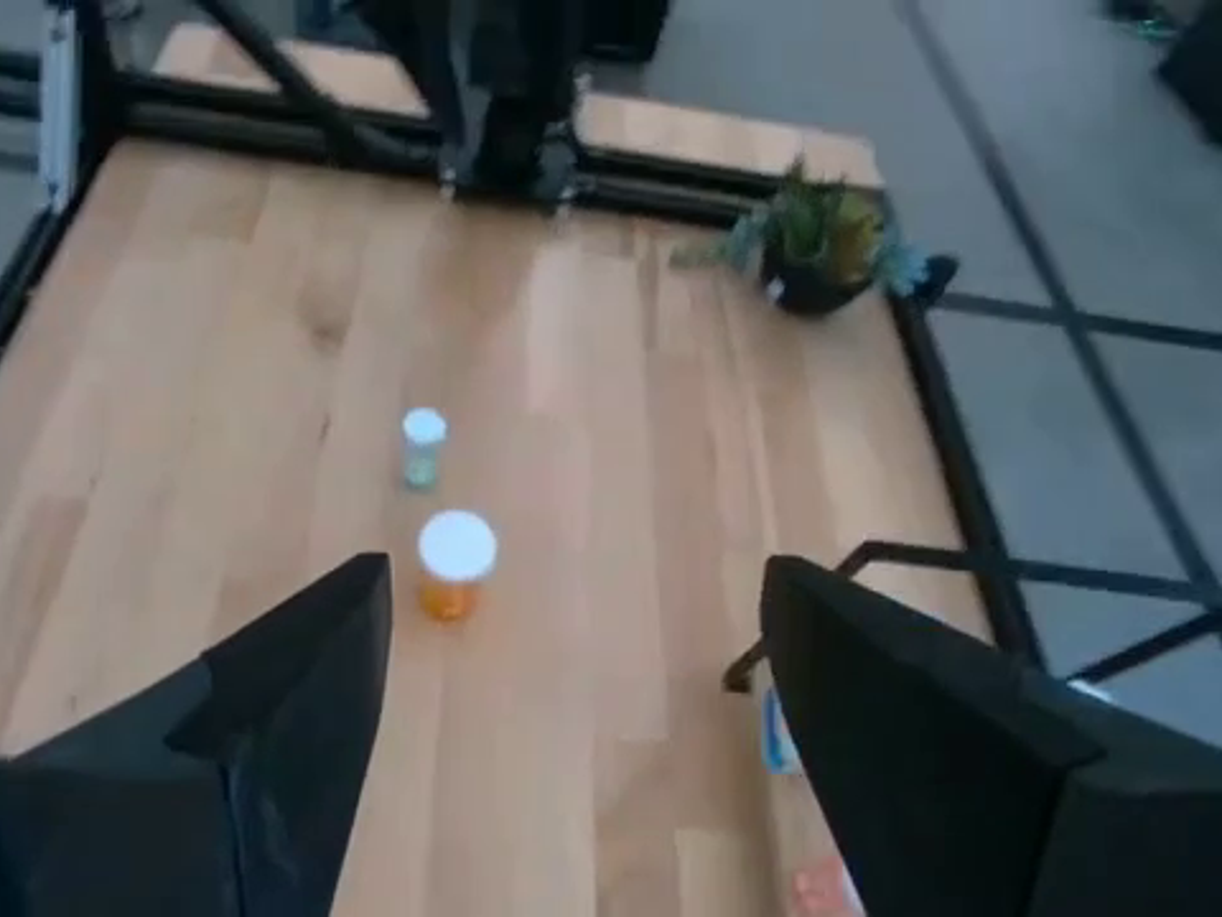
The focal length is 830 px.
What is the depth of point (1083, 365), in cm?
207.6
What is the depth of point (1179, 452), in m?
1.948
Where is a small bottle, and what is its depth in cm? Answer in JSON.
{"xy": [426, 424], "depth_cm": 53.2}
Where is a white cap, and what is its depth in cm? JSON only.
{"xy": [459, 538], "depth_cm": 48.2}
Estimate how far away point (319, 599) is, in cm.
9.1
